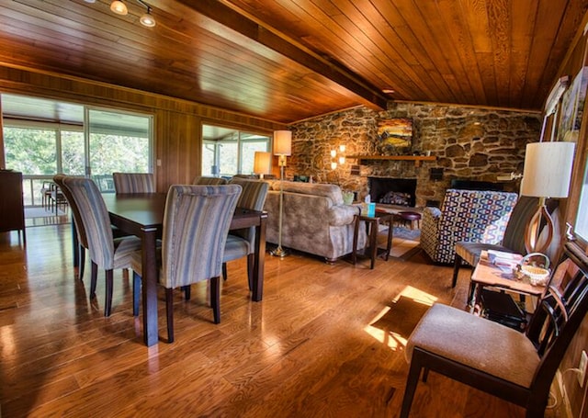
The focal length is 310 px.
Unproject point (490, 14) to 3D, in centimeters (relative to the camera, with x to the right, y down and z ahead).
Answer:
(170, -169, 268)

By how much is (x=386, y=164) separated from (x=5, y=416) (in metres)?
7.10

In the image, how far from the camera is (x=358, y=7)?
296 centimetres

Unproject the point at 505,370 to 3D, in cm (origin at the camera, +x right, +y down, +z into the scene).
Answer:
(79, 60, 116)

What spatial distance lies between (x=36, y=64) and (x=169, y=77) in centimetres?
173

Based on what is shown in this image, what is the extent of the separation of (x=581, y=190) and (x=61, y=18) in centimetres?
490

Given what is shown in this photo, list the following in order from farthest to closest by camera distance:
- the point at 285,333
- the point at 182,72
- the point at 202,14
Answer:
1. the point at 182,72
2. the point at 202,14
3. the point at 285,333

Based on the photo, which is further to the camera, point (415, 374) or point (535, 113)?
point (535, 113)

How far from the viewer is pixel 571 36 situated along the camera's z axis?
2887mm

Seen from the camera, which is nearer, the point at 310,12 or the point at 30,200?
the point at 310,12

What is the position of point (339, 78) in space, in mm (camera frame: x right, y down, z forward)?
(743, -2131, 5062)

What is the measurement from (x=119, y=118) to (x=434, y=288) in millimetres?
5598

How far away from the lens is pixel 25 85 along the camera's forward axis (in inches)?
171

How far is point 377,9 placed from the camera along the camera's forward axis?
293 cm

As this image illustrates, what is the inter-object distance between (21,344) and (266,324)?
4.98 feet

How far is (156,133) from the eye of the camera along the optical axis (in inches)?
232

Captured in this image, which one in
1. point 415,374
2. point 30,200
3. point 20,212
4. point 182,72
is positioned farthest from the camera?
point 30,200

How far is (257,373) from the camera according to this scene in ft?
5.72

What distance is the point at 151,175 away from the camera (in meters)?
3.95

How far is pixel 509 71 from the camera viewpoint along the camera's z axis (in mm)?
4008

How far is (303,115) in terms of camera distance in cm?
823

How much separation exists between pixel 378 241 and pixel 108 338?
3.92 metres
